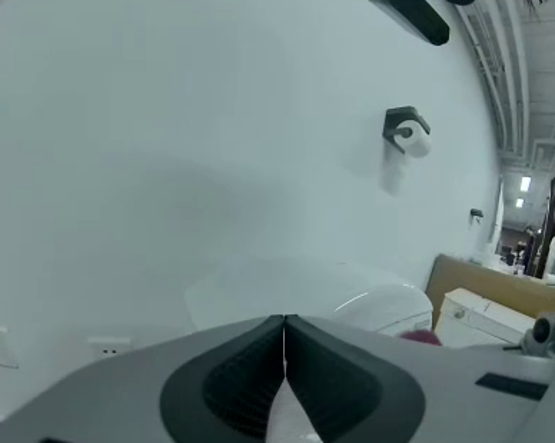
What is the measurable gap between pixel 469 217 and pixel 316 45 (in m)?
2.109

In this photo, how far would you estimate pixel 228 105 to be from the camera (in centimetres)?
36.5

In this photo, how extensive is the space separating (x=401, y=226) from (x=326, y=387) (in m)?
0.870

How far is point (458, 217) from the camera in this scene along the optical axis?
133.9 centimetres

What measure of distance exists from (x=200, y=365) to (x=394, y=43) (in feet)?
3.289

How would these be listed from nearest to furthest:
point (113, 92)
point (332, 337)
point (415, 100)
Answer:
point (332, 337) → point (113, 92) → point (415, 100)

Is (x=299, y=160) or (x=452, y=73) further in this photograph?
(x=452, y=73)

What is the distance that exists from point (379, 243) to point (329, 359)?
74.0 cm

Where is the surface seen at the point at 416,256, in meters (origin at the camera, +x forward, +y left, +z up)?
(0.962, -0.691, -0.181)

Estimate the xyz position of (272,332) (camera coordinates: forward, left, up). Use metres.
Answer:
(0.099, 0.003, -0.054)

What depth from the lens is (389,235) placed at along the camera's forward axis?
759 mm

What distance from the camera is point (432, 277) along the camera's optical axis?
1.151 m

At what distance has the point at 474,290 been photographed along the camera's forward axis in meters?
0.937

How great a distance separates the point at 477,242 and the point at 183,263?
314.5 centimetres

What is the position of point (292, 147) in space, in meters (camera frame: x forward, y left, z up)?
(0.460, -0.033, 0.163)

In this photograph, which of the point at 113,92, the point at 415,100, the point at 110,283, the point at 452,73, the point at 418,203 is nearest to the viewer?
the point at 113,92

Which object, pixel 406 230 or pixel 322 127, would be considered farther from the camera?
pixel 406 230

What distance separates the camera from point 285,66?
0.407 metres

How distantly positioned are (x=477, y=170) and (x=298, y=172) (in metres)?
2.180

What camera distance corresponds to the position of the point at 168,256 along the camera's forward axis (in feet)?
1.191

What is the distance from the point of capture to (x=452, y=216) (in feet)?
4.058

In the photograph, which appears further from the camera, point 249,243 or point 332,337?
point 249,243

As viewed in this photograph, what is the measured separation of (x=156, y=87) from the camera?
295 millimetres
